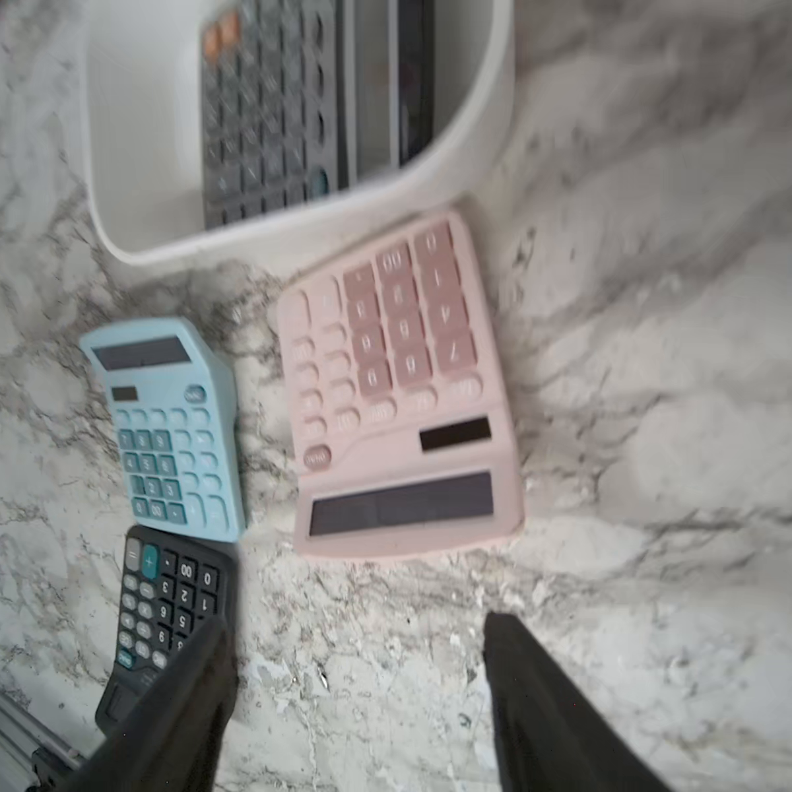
If the gripper were directly over the black calculator @ <178, 575> but should be over the pink calculator @ <406, 460>, which way should it shift to correct the error, left or right? right
If this photo were flipped top-to-bottom, would the pink calculator @ <406, 460> be to the left or right of the black calculator @ <178, 575>? right
If the picture were mirrored top-to-bottom, would the light blue calculator @ <169, 383> then sit nearer the top edge than the black calculator @ <178, 575>? no
After spinning the image half a turn, is the light blue calculator @ <169, 383> on the right-hand side? yes
